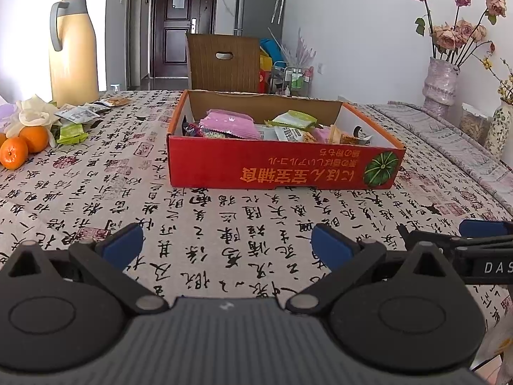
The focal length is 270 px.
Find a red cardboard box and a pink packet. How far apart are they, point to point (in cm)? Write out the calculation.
Red cardboard box: at (199, 162), depth ≈ 30.1 cm
Pink packet: at (238, 125), depth ≈ 33.1 cm
Difference across the image ≈ 6.5 cm
Depth difference = 33.1 - 30.1 = 3.0 cm
Straight-line distance = √(difference across the image² + depth difference²) = √(6.5² + 3.0²) = 7.2 cm
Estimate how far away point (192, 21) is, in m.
4.19
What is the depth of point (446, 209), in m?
0.30
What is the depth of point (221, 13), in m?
4.16
